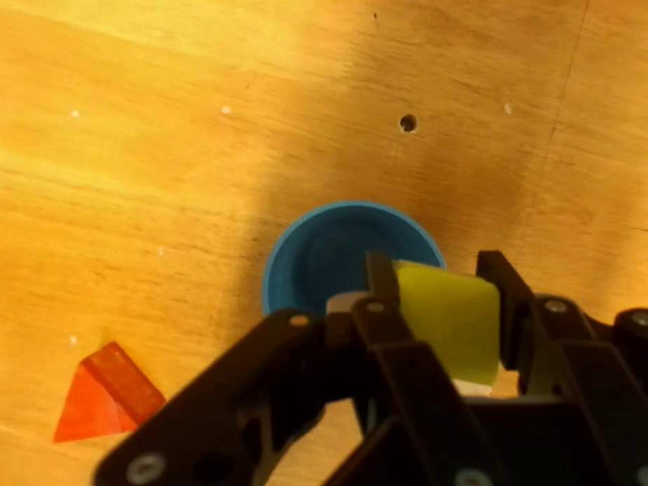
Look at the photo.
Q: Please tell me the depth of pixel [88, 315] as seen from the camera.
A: Approximately 29.7 centimeters.
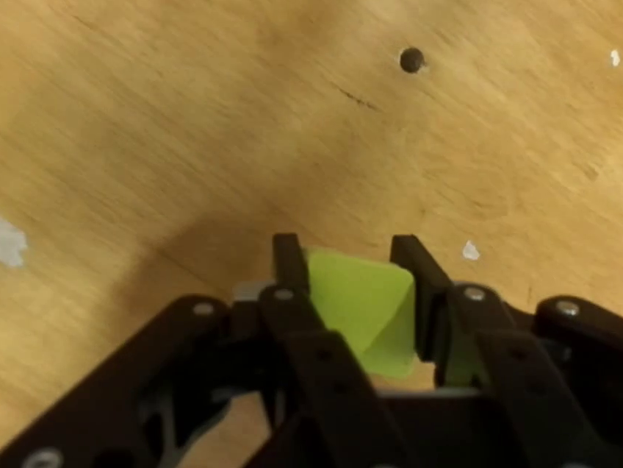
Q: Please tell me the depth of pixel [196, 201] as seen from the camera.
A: Approximately 19.0 centimeters.
